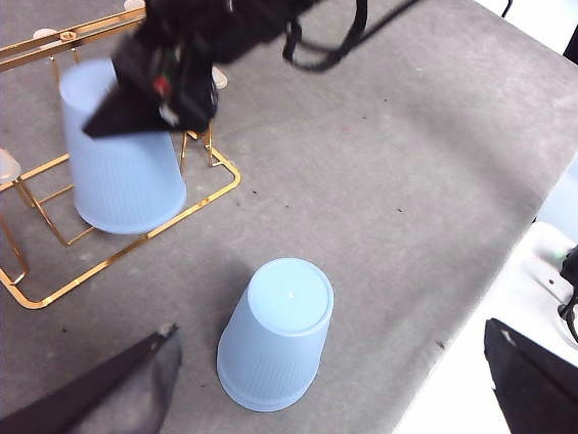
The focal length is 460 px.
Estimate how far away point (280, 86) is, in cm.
60.7
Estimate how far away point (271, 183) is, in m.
0.51
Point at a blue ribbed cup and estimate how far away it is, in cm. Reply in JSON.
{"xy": [272, 340], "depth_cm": 28.4}
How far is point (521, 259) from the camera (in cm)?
53.4
